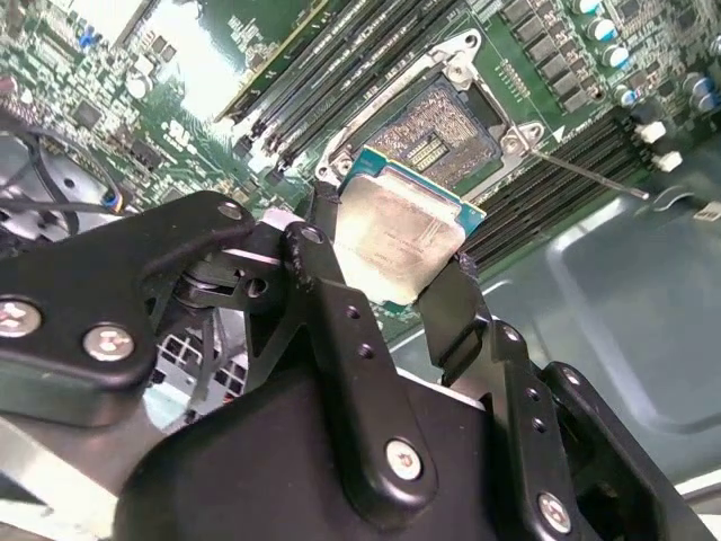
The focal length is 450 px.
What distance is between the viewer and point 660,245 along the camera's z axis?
8.36 inches

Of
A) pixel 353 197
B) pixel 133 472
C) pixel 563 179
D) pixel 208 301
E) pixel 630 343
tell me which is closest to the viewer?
pixel 133 472

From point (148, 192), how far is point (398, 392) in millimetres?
223

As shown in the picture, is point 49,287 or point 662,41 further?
point 662,41

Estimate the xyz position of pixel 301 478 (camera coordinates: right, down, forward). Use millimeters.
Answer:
(-8, 28, 60)

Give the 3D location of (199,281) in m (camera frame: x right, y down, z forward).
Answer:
(-0.035, 0.003, 0.099)

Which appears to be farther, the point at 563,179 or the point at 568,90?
the point at 563,179

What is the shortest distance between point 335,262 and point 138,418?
55mm

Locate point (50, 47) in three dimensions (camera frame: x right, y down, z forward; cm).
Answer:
(-14.3, -10.3, 20.6)

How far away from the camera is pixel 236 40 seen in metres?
0.203

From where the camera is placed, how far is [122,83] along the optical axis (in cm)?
21.4

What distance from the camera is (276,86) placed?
21.1 cm

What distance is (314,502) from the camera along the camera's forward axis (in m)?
0.058

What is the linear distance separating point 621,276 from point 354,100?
15.6cm

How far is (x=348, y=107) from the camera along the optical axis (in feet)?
0.716

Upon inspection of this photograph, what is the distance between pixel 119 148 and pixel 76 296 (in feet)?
0.663

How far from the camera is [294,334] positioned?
0.092 metres

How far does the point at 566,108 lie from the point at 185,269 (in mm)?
198

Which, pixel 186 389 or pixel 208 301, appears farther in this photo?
pixel 186 389

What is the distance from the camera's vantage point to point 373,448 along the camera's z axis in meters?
0.061

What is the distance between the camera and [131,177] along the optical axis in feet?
0.798

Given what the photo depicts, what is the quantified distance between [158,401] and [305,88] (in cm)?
17.1

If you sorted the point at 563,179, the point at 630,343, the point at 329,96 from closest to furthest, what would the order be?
the point at 630,343
the point at 329,96
the point at 563,179
